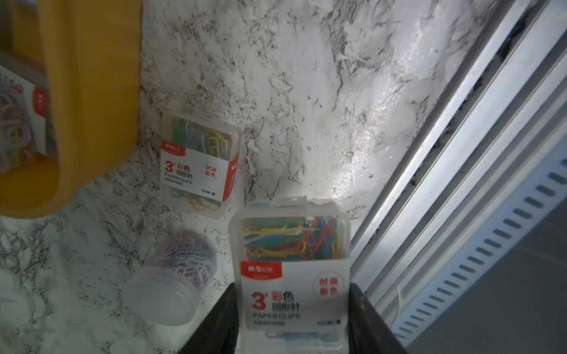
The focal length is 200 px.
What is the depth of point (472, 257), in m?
0.185
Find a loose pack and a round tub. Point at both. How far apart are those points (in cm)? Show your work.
Loose pack: at (199, 165), depth ≈ 14.0 cm
Round tub: at (178, 276), depth ≈ 16.6 cm
Offset across the image ≈ 9.1 cm
Depth offset = 16.6 - 14.0 = 2.6 cm
Distance = sqrt(offset across the image^2 + depth offset^2) = sqrt(9.1^2 + 2.6^2) = 9.5 cm
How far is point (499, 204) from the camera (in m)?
0.165
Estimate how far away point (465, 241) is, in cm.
17.9
